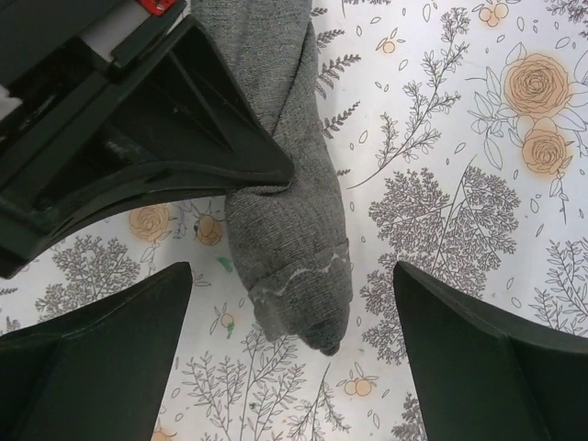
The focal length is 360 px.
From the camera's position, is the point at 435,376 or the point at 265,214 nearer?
the point at 435,376

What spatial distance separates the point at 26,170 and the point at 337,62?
19.3cm

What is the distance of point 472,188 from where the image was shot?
22.0cm

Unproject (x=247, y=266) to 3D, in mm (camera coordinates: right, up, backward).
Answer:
(-21, -19, -159)

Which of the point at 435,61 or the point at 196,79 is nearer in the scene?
the point at 196,79

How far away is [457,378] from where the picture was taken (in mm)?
91

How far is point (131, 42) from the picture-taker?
4.17 inches

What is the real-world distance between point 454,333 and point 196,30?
0.14 m

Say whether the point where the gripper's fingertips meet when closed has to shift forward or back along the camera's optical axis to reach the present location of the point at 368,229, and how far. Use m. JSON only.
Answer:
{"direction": "forward", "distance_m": 0.074}

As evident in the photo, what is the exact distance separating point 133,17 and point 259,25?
79 millimetres

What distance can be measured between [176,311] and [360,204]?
132mm

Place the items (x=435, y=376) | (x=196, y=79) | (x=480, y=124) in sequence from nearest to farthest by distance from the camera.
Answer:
(x=435, y=376)
(x=196, y=79)
(x=480, y=124)

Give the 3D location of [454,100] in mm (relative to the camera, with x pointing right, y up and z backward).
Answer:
(99, 77, -221)

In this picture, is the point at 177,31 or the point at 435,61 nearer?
the point at 177,31

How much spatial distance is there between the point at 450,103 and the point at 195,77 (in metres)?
0.16

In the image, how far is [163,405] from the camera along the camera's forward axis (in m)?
0.23

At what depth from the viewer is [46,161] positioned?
0.08m

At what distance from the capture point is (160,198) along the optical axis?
0.14 metres

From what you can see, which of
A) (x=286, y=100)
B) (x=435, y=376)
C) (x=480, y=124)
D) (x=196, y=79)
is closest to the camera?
(x=435, y=376)

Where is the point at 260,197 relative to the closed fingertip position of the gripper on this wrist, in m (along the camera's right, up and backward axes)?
(-0.013, 0.030, -0.005)

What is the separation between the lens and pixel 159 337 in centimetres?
11.5

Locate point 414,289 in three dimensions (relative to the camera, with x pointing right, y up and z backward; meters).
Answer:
(0.041, -0.022, -0.123)

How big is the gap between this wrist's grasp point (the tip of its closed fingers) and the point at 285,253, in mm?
8

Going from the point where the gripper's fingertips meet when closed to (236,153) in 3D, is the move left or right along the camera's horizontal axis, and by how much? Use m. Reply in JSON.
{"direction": "left", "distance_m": 0.022}

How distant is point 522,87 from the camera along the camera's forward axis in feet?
0.72

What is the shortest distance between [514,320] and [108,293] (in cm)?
22.7

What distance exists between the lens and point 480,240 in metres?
0.22
